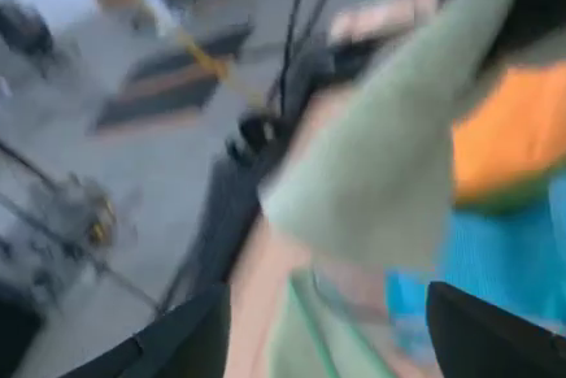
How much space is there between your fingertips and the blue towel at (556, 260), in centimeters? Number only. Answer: 18.9
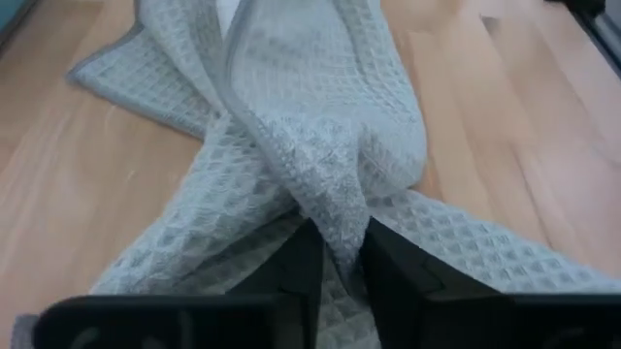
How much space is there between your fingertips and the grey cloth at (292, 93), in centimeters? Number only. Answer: 6.4
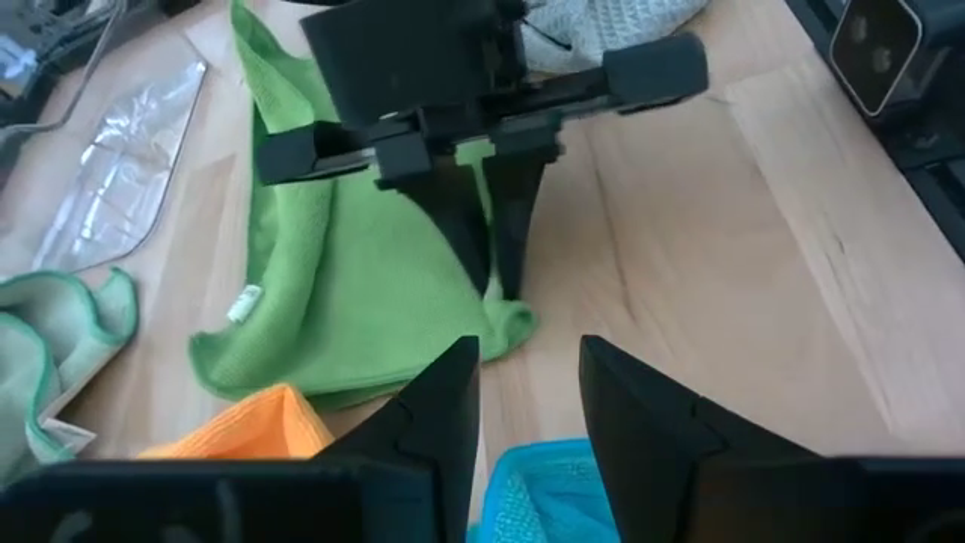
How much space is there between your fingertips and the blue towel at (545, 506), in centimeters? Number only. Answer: 8.2
